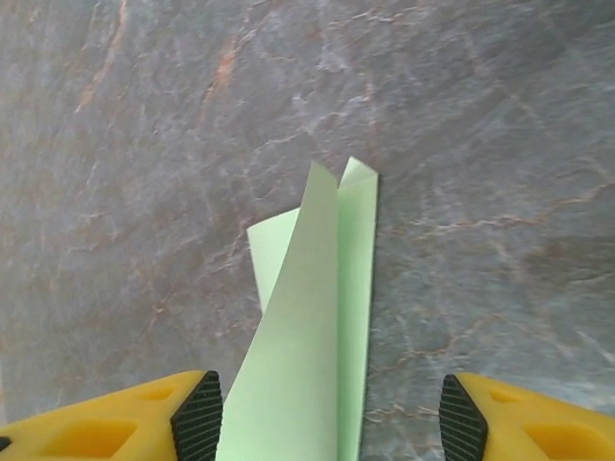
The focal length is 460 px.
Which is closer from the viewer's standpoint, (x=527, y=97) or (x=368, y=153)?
(x=527, y=97)

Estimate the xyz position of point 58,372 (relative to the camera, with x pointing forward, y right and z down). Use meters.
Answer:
(0.428, -0.229, 0.131)

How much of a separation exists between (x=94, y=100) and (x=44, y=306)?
0.747 feet

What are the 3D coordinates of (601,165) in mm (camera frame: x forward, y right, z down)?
(107, 72, -16)

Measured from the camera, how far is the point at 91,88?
31.7 centimetres

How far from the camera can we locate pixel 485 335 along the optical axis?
0.13m

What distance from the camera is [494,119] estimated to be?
4.88 inches

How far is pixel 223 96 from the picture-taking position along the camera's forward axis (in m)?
0.21

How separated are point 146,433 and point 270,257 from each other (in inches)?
5.13

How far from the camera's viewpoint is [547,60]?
11.3 cm

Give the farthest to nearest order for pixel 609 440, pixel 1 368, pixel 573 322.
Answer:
1. pixel 1 368
2. pixel 573 322
3. pixel 609 440

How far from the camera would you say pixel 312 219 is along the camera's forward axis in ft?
0.52

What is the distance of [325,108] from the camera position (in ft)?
0.55

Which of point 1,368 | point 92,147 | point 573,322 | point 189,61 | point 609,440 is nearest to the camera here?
point 609,440

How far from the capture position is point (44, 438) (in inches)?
2.64

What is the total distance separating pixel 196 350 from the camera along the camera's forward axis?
0.25m

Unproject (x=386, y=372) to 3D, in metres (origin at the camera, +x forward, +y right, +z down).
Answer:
(0.160, 0.028, 0.050)

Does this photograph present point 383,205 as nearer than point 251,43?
Yes

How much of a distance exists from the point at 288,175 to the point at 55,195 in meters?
0.29

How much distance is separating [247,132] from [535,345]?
141mm

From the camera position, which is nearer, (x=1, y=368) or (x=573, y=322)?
(x=573, y=322)

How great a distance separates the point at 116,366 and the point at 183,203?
157 millimetres

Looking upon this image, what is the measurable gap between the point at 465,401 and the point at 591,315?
0.06m
